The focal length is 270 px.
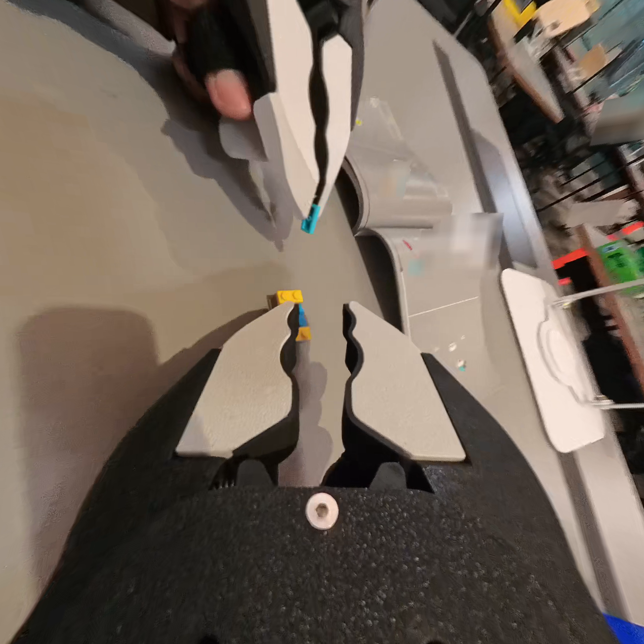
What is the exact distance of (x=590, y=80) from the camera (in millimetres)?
3013

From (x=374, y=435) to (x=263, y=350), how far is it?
4.7 centimetres

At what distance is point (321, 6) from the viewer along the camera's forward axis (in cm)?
13.3

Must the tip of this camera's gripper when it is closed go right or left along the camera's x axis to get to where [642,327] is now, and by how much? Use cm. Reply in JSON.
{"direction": "right", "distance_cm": 145.4}

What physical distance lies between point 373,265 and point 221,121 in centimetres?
14.6

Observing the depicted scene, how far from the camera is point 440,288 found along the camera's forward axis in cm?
23.9

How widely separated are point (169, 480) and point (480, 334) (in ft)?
0.97

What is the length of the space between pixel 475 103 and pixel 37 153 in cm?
66.7

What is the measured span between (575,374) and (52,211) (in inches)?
21.32

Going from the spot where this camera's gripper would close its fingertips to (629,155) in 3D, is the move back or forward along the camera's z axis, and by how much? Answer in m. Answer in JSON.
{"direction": "forward", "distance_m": 2.760}

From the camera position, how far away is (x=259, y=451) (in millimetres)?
67

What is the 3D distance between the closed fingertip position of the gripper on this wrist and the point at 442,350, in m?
0.14

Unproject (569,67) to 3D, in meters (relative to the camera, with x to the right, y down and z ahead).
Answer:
(3.015, -3.105, 3.293)

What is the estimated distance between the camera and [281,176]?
0.456 ft

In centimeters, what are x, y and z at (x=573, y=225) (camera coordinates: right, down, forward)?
(298.5, -114.7, 320.4)

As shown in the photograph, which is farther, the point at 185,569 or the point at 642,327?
the point at 642,327

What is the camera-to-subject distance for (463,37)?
1584 millimetres

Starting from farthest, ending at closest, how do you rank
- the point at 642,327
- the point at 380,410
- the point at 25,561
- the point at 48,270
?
the point at 642,327 > the point at 48,270 > the point at 25,561 > the point at 380,410

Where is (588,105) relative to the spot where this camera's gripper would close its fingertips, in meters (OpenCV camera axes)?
(3.042, -2.470, 2.944)

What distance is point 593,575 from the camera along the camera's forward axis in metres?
0.27

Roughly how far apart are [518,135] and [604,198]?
3035 millimetres

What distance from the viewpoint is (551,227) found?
335.0 centimetres

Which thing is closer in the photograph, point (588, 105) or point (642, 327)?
point (642, 327)

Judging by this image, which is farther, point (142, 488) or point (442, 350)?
point (442, 350)

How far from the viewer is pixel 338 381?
0.606 feet

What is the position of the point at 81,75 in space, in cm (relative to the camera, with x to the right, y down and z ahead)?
(-13.8, -14.1, 15.4)

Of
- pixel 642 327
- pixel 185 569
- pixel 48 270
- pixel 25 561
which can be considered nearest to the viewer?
pixel 185 569
